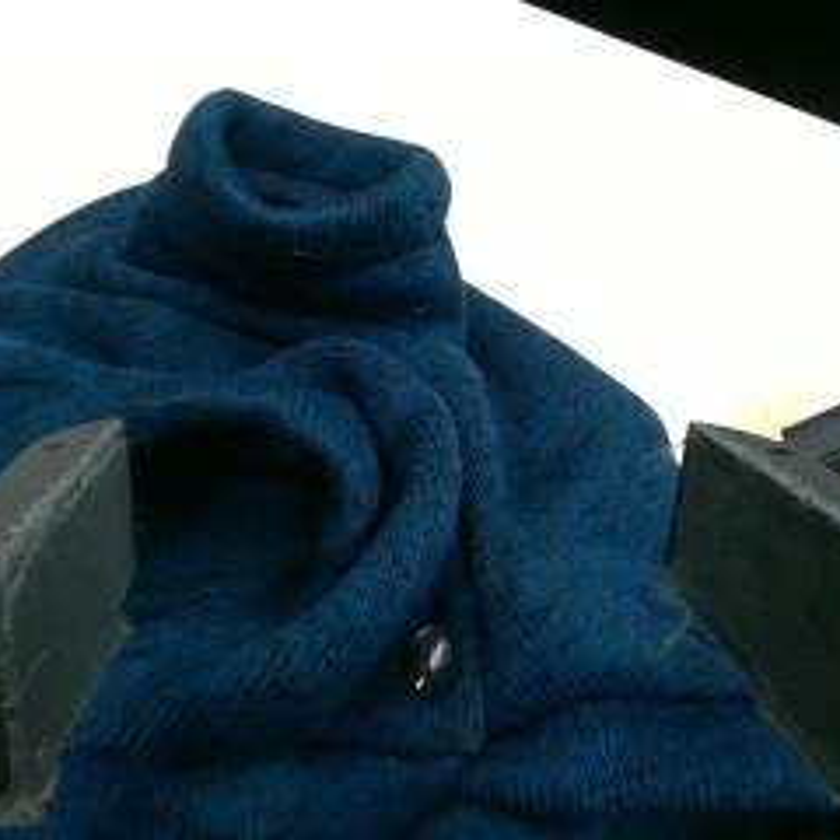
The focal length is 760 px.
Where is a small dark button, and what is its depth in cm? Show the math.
Location: (432, 656)
Endpoints: (432, 628), (432, 694)
Apparent size = 694 − 628 = 66 px
Actual size ≈ 1.1 cm
Distance = focal length × actual size / apparent size = 760 × 1.1 / 66 = 12.7 cm
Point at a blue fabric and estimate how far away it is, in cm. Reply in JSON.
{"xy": [404, 474], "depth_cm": 13.9}
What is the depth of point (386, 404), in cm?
14.3
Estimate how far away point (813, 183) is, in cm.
29.3
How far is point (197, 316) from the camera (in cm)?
16.4
